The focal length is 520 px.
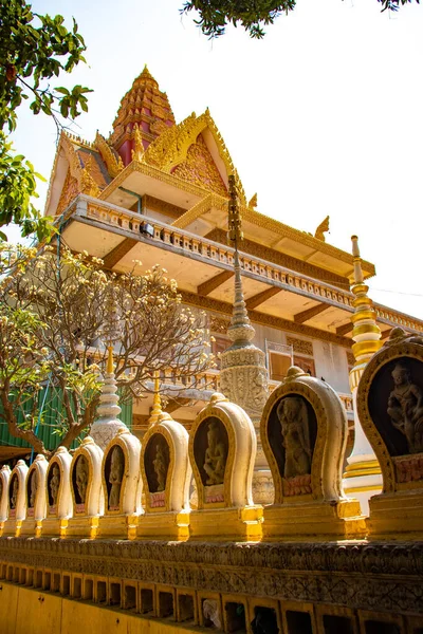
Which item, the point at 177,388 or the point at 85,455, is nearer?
the point at 85,455

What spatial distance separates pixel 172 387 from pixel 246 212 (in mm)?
8818

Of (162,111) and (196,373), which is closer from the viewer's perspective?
(196,373)

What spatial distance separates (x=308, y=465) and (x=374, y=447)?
332 millimetres

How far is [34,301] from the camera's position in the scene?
10172 millimetres

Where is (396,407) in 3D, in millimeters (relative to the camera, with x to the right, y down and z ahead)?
(724, 355, 2055)

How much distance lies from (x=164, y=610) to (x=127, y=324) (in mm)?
7516

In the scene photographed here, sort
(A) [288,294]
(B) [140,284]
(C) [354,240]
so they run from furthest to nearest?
(A) [288,294] → (B) [140,284] → (C) [354,240]

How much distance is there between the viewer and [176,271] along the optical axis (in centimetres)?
1481

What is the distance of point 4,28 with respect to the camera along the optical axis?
11.3 feet

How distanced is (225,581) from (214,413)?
0.81 m

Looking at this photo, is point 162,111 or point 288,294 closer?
point 288,294

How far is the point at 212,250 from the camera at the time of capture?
14672mm

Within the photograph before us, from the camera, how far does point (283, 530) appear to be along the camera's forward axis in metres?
2.24

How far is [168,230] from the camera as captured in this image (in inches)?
548

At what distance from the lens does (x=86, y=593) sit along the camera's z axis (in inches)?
137

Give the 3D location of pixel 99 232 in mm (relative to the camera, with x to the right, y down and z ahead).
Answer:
(-2718, -2048, 12766)

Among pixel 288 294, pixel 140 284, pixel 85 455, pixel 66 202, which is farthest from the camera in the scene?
pixel 66 202

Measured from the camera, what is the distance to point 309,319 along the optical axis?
18.3 metres

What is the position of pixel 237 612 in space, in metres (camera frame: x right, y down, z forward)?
(0.12, 1.35, 2.39)

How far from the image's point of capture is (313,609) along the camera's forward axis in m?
1.97

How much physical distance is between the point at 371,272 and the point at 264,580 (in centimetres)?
2196

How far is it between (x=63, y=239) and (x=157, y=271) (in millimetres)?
2651
